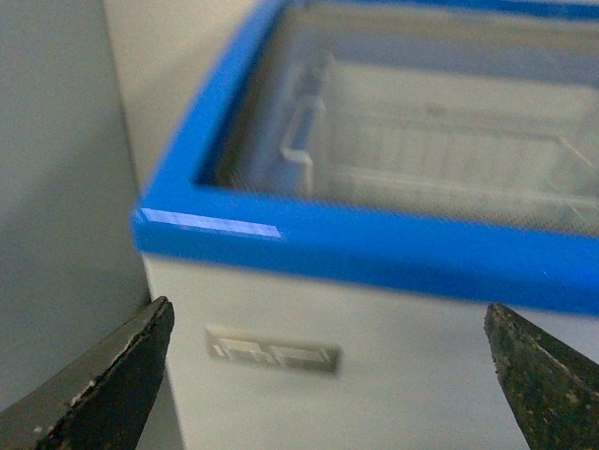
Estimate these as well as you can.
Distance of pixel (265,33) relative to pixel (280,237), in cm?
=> ~22.7 centimetres
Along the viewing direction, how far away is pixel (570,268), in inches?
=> ~6.4 inches
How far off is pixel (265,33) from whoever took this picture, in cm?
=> ~32.6 centimetres
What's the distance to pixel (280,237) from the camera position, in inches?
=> ~6.7 inches
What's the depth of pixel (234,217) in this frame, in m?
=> ~0.175 metres
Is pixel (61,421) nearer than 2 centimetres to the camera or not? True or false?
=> False
